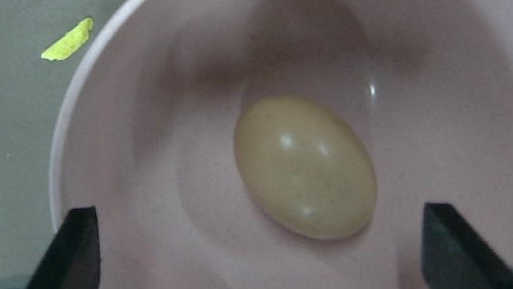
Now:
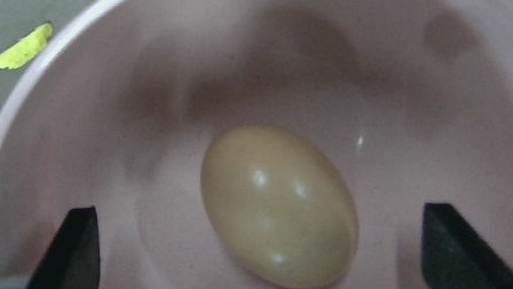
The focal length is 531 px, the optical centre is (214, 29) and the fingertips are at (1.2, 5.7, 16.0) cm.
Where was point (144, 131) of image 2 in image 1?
[182, 108]
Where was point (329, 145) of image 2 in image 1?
[345, 109]
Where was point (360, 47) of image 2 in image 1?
[366, 19]
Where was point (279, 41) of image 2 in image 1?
[294, 19]
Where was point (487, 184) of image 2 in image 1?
[488, 132]
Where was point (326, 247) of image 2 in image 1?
[349, 199]
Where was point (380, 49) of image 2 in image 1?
[384, 19]
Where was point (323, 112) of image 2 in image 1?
[338, 81]
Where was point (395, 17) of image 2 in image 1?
out of view
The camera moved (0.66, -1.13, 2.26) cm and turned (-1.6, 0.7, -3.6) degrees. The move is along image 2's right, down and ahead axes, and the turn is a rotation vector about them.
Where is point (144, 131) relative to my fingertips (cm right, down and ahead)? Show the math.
Same point in image 1: (182, 108)
Lens distortion: small
Without the rotation = (182, 108) rotated by (1.6, -0.7, 3.6) degrees = (171, 91)
Shift in y = 91 − 131 = -40 px
Pixels from centre = 91 − 29 = 62 px
Depth = (focal length × move down − pixels from centre × move ahead) ÷ shift = (531 × (-1.13) − 62 × 2.26) ÷ (-40) = (-600.03 − 140.12) ÷ (-40) = -740.15 ÷ (-40) = 18.5 cm
Right of the camera = (x − centre x) × depth ÷ focal length = (144 − 214) × 18.5 ÷ 531 = -2.4 cm
Down from the camera = (y − centre y) × depth ÷ focal length = (131 − 29) × 18.5 ÷ 531 = 3.6 cm
Offset = (right, down, depth) − fingertips = (-2.4, 3.6, 18.5) − (1.2, 5.7, 16.0) = (-3.6, -2.1, 2.5) cm
If I closed now, would that point be between the fingertips? no
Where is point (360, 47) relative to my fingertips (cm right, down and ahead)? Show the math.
Same point in image 1: (366, 19)
Lens distortion: small
Without the rotation = (366, 19) rotated by (1.6, -0.7, 3.6) degrees = (360, 14)
Shift in y = 14 − 47 = -33 px
Pixels from centre = 14 − 29 = -15 px
Depth = (focal length × move down − pixels from centre × move ahead) ÷ shift = (531 × (-1.13) − (-15) × 2.26) ÷ (-33) = (-600.03 − (-33.9)) ÷ (-33) = -566.13 ÷ (-33) = 17.2 cm
Right of the camera = (x − centre x) × depth ÷ focal length = (360 − 214) × 17.2 ÷ 531 = 4.7 cm
Down from the camera = (y − centre y) × depth ÷ focal length = (47 − 29) × 17.2 ÷ 531 = 0.6 cm
Offset = (right, down, depth) − fingertips = (4.7, 0.6, 17.2) − (1.2, 5.7, 16.0) = (3.5, -5.1, 1.2) cm
If I closed now, would that point be between the fingertips? no
